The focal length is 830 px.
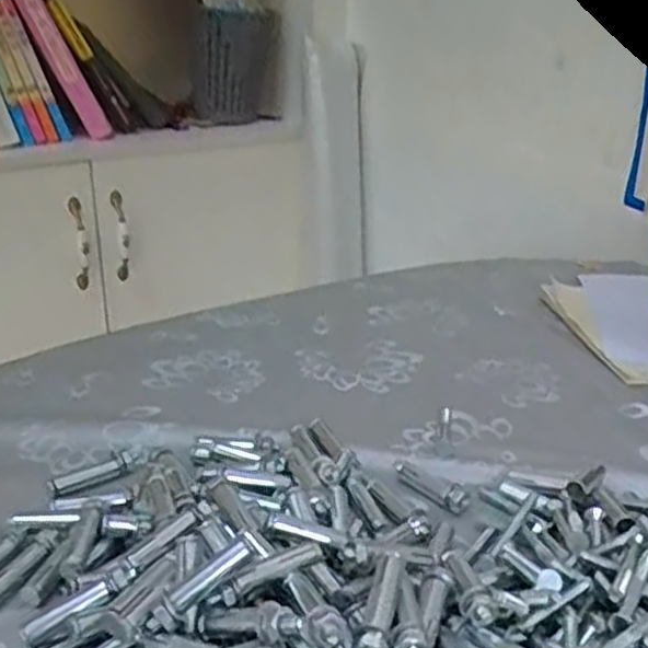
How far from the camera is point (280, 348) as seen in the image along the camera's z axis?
2.252ft

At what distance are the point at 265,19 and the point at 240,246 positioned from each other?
1.234 ft

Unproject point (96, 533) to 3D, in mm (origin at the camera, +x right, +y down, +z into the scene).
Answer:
(-119, 110, 431)

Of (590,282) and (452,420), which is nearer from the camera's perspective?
(452,420)

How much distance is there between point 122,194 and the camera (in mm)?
1328

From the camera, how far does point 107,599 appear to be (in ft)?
1.20

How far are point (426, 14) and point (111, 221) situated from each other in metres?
0.60

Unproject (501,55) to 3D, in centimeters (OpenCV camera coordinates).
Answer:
(28.5, -42.9, 133.9)

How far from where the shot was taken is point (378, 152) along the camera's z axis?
1442 millimetres

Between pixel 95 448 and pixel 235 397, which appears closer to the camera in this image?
pixel 95 448

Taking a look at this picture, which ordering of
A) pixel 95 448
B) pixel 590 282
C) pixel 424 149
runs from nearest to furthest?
pixel 95 448, pixel 590 282, pixel 424 149

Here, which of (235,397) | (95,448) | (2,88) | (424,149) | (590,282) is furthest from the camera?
(424,149)

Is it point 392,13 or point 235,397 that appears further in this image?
point 392,13

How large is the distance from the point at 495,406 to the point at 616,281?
0.976 feet

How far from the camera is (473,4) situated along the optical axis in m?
1.33

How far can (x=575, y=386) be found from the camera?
627mm

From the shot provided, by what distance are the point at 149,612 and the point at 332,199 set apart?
3.794 ft

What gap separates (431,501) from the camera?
1.581ft

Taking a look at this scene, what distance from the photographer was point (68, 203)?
4.247ft

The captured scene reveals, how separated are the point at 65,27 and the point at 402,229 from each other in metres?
0.63

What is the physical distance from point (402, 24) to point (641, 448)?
3.233 feet

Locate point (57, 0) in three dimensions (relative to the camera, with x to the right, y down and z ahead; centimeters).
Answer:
(-39.9, -48.4, 126.6)

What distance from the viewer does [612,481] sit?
49.1 cm
